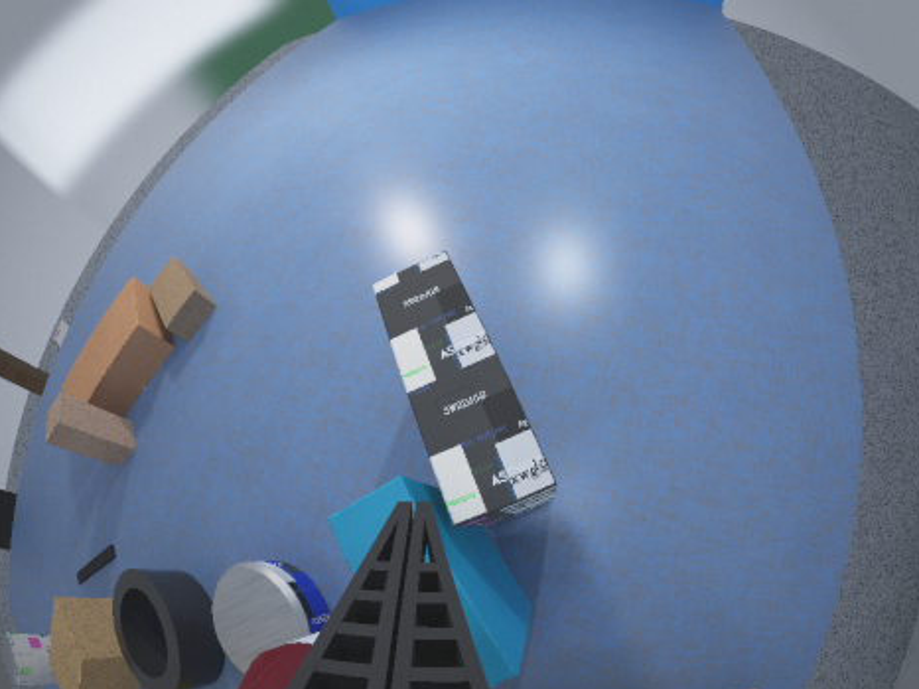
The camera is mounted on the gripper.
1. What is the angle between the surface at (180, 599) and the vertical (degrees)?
about 0 deg
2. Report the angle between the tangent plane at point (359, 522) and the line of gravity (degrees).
about 90 deg
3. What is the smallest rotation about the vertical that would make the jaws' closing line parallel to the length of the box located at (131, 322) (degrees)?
about 42 deg
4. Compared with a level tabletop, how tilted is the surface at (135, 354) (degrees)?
about 90 deg
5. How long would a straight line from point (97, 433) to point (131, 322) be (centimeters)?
about 11.9 centimeters
